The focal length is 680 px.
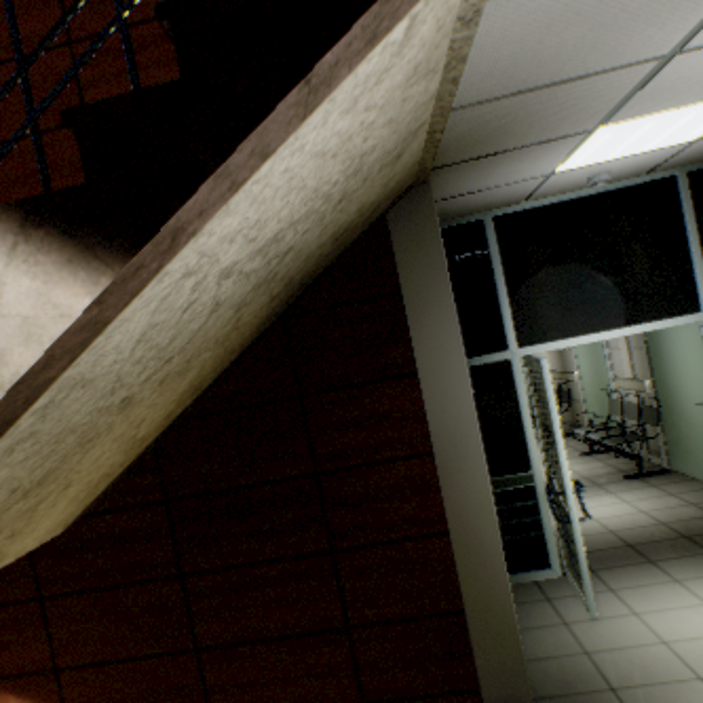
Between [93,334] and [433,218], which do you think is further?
[433,218]

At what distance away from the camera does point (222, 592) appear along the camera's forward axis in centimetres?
424

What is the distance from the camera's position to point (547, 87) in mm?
3233

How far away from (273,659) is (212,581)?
64 cm

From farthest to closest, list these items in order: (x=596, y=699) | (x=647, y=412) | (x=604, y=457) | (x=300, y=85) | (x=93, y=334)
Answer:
(x=604, y=457), (x=647, y=412), (x=596, y=699), (x=93, y=334), (x=300, y=85)

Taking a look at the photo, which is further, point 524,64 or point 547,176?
point 547,176

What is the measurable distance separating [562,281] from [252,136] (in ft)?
16.6

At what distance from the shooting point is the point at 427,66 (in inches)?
89.6

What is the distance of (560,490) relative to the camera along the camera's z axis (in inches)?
220

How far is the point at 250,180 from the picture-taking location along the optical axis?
1.76 metres

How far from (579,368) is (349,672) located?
9239 mm

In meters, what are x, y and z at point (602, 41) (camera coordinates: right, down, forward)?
(0.95, -1.20, 2.83)

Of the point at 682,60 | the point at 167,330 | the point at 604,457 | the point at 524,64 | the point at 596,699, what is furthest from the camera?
the point at 604,457

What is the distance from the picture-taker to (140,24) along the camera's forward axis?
4.26 metres

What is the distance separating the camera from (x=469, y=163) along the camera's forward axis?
430 centimetres

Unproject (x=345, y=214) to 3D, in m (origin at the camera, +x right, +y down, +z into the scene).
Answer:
(-0.05, -0.62, 3.16)

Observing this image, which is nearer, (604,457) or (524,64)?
(524,64)

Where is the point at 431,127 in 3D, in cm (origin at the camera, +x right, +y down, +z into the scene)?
(33, -98, 310)

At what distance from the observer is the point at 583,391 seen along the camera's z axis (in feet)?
40.7

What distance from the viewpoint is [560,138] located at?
167 inches

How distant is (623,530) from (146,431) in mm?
5398

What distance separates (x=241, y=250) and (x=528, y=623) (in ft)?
13.9

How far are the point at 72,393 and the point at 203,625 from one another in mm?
2819
